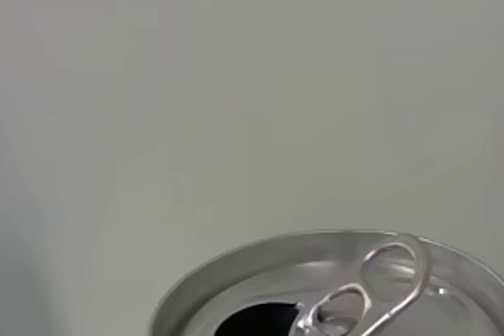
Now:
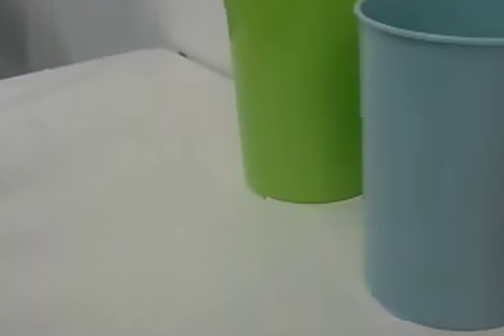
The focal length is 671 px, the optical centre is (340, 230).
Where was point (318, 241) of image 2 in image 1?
out of view
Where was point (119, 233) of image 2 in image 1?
out of view
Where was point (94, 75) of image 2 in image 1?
out of view
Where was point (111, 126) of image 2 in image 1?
out of view
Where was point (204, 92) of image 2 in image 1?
out of view
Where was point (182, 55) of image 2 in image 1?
out of view
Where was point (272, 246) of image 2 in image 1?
out of view
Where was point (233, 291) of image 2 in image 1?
out of view
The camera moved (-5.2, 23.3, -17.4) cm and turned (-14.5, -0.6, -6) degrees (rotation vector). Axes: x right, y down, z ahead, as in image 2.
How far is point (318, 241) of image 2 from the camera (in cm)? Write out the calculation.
Match in image 1: out of view, so can't triangulate
Depth: about 61.3 cm
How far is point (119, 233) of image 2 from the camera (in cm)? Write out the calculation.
Match in image 1: out of view, so can't triangulate
Depth: about 62.7 cm
